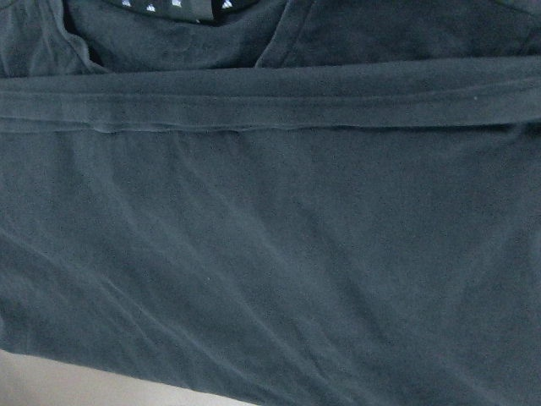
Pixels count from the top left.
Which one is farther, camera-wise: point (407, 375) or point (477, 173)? point (407, 375)
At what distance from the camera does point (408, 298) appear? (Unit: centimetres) 25.8 cm
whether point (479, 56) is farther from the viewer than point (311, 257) nope
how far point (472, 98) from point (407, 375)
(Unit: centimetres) 19.2 cm
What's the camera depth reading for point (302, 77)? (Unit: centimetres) 23.8 cm
